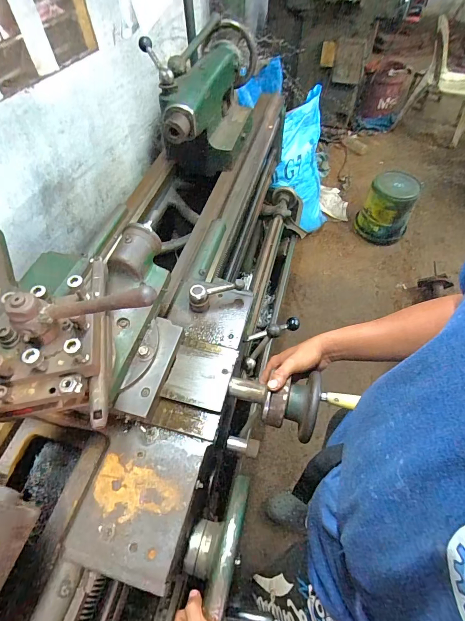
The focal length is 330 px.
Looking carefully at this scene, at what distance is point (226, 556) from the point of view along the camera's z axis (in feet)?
1.42

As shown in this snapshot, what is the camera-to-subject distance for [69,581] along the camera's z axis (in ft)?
1.38

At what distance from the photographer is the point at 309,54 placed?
85.72 inches

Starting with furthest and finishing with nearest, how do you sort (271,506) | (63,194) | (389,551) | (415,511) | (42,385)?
(63,194), (271,506), (42,385), (389,551), (415,511)

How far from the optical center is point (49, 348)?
40.1 centimetres

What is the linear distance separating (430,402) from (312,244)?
5.985 feet

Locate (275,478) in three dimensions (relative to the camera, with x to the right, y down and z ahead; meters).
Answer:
(0.166, 0.645, 1.281)

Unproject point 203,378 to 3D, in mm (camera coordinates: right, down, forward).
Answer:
(-47, 110, 540)

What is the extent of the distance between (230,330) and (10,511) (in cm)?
39.2

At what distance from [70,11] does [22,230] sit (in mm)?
900

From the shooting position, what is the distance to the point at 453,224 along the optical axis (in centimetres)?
200.3

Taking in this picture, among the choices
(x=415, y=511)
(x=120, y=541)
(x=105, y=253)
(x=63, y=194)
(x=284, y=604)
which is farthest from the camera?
(x=63, y=194)

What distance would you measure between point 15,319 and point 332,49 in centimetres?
278.2

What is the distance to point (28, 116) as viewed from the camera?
1.35m

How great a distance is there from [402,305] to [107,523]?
1751 mm

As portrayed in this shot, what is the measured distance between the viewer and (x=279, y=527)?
1200 mm

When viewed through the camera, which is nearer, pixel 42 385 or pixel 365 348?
pixel 42 385

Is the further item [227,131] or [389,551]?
[227,131]

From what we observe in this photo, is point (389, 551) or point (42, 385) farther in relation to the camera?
point (42, 385)

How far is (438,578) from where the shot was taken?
231mm

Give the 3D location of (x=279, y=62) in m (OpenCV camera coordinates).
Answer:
(0.249, -1.306, 1.754)

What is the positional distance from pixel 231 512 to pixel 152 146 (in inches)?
83.72

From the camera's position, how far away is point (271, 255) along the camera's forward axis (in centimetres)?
116.6
